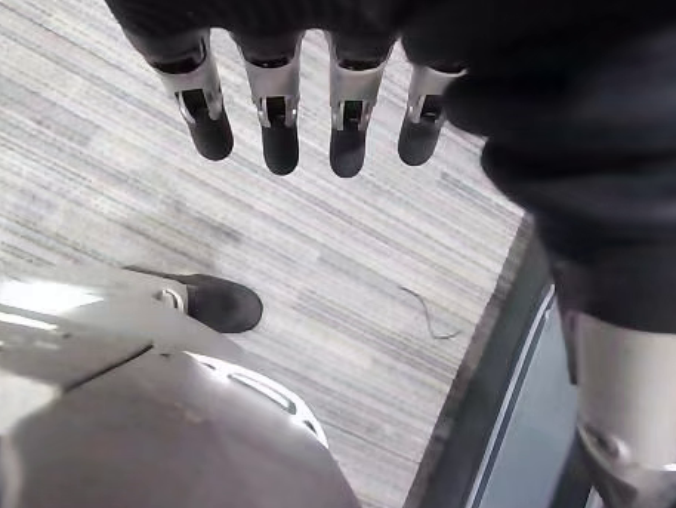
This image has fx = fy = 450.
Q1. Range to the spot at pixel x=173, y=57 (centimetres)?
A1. 11.7

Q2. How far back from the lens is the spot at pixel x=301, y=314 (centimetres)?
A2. 59.8

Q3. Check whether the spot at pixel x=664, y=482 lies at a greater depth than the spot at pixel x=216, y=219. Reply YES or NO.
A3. NO

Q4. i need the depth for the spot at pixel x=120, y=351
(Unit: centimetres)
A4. 14.0

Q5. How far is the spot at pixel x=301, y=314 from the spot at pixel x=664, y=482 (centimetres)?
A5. 52.8

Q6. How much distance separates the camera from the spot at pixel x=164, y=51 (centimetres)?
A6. 11.2

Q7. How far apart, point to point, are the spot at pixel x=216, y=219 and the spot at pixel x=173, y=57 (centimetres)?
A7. 47.4

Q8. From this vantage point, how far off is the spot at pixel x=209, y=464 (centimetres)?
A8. 9.1

